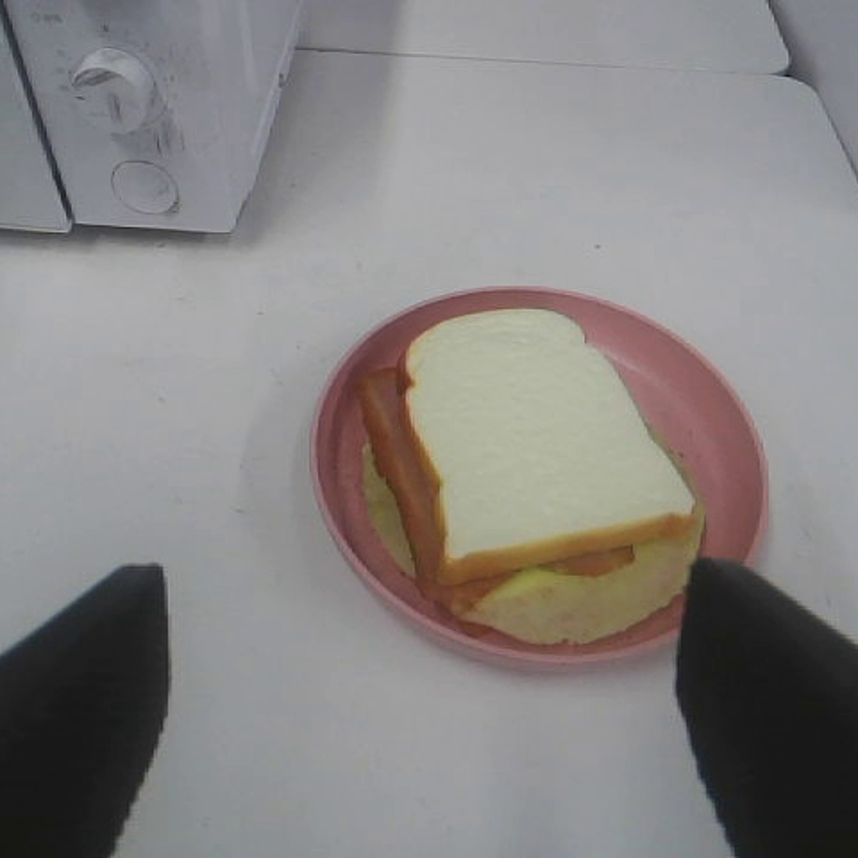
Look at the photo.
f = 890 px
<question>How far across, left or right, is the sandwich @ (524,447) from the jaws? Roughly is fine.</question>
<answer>5 centimetres to the right</answer>
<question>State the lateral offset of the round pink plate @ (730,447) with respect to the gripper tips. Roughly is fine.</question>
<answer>15 centimetres to the right</answer>
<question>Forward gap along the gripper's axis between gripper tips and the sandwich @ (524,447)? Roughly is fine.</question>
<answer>25 centimetres</answer>
